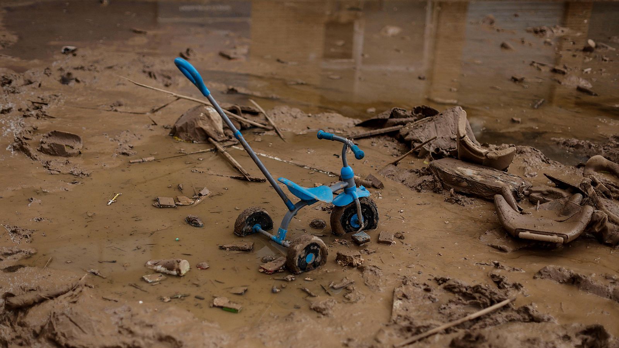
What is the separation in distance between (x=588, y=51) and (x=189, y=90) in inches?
414

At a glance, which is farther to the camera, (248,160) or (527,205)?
(248,160)

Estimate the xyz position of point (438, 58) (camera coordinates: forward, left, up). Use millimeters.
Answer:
(12016, -3236, 2905)

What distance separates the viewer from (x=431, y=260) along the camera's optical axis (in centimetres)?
427

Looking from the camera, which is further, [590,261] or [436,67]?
[436,67]

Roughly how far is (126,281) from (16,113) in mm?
4641

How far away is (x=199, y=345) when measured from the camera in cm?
319

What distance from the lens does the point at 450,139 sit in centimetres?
675

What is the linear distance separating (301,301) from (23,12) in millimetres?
13161

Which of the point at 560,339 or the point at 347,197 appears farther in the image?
the point at 347,197

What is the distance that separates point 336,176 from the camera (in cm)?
604

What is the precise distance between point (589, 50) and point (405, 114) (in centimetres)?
815

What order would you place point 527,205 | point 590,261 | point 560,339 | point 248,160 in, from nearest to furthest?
1. point 560,339
2. point 590,261
3. point 527,205
4. point 248,160

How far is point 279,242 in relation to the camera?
4.33 metres

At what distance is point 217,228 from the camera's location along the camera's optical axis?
15.5 feet

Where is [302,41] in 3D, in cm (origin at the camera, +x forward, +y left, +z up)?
(1290, 18, 359)

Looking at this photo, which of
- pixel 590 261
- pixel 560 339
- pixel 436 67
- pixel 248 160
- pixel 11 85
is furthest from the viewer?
pixel 436 67

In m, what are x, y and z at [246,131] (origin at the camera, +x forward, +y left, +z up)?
(7.31, 0.97, 0.65)

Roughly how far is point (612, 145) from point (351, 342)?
571 cm

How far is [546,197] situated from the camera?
18.1ft

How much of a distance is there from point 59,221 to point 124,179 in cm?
106

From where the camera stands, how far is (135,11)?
46.5 feet

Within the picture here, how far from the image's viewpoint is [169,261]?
13.1 ft
